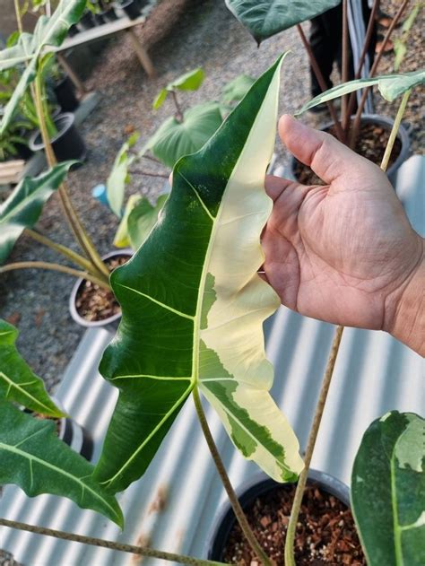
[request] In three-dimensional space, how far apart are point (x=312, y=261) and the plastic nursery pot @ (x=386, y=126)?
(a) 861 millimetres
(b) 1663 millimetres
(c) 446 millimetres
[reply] c
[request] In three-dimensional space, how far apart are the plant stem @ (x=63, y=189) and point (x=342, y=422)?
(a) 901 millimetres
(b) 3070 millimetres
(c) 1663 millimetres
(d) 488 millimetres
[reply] d
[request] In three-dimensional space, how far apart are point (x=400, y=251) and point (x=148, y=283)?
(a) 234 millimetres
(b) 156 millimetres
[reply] a
